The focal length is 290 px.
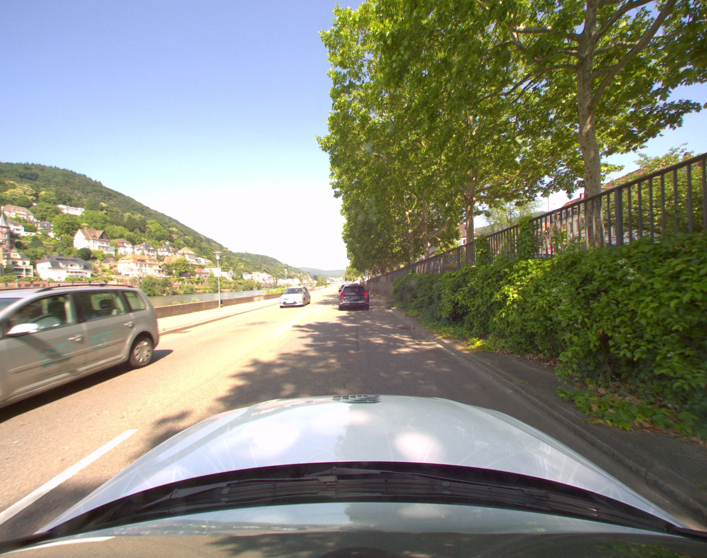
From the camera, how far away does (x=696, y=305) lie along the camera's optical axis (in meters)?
2.52

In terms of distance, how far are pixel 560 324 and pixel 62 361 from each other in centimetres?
733

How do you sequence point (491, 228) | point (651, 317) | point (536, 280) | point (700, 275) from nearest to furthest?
point (700, 275), point (651, 317), point (536, 280), point (491, 228)

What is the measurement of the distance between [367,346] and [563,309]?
170 inches

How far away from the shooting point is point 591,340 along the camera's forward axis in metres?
3.46

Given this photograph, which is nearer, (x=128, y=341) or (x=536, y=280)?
(x=536, y=280)

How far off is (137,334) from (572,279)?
7409 mm

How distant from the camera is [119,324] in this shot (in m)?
5.19

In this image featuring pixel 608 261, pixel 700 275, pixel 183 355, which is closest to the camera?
pixel 700 275

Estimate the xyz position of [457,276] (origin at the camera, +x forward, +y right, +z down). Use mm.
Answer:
(7967, 2844, -73)

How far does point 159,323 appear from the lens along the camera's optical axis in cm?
626

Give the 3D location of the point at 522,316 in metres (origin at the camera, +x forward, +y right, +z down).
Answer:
(4.81, 2.79, 0.61)

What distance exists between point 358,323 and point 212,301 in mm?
13143

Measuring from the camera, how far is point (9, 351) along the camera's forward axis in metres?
3.55

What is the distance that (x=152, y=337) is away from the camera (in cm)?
598

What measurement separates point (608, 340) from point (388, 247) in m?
37.4

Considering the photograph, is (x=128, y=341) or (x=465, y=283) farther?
(x=465, y=283)

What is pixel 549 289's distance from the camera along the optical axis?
4.51 m

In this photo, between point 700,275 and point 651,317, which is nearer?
point 700,275

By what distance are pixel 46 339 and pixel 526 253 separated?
8.01 metres

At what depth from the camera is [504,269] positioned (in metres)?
5.95

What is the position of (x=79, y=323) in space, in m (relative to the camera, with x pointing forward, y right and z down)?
(4.41, -4.18, 0.67)

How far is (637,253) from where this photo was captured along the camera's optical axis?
3.35m
